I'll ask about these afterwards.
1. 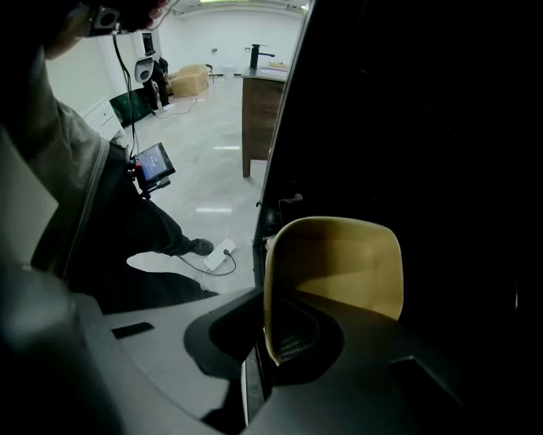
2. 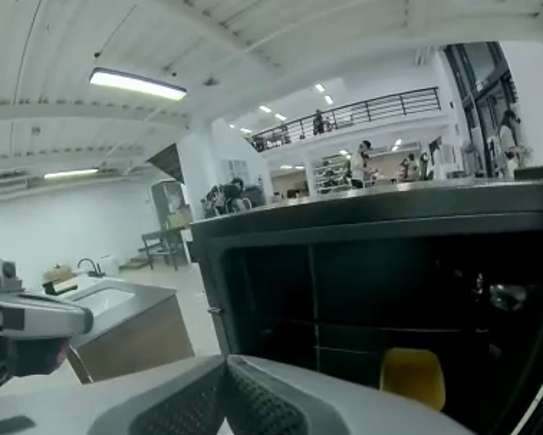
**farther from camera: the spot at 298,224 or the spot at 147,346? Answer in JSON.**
{"value": "spot at 147,346"}

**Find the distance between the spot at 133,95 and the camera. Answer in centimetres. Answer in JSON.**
{"value_cm": 251.2}

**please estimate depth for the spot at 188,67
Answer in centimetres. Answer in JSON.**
{"value_cm": 237.8}

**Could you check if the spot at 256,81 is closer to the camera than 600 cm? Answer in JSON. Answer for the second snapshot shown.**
{"value": true}

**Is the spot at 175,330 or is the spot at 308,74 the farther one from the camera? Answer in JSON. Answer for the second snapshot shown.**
{"value": "spot at 308,74"}

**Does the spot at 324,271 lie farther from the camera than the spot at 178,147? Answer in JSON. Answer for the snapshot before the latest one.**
{"value": false}

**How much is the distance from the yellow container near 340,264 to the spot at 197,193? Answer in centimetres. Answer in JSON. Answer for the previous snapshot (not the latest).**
{"value_cm": 113.9}

